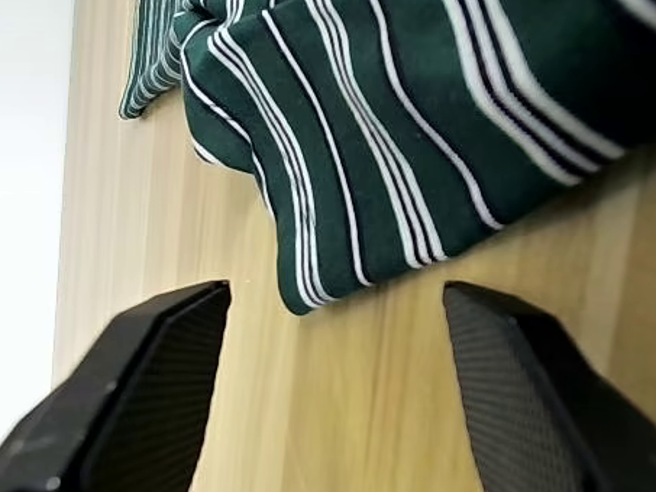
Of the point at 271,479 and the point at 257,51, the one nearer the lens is the point at 257,51.
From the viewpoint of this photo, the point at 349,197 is 0.13m away.
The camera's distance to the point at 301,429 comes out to 0.17m.
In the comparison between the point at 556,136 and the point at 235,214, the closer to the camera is the point at 556,136.
